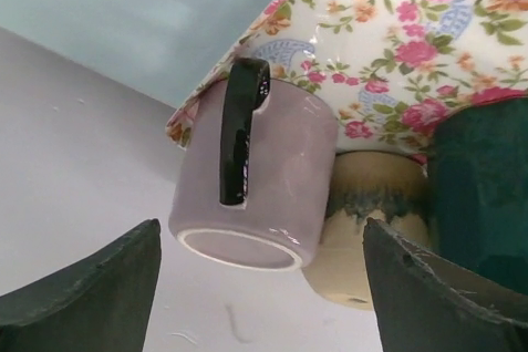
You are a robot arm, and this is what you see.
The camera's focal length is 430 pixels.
Q1. Does the extended centerline of the gripper come within 4 centimeters of the floral tray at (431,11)? Answer yes or no.
A1. no

Q2. Determine the left-right offset of the dark green mug from the fingertips. Answer in centimeters.
A2. 11.6 to the right

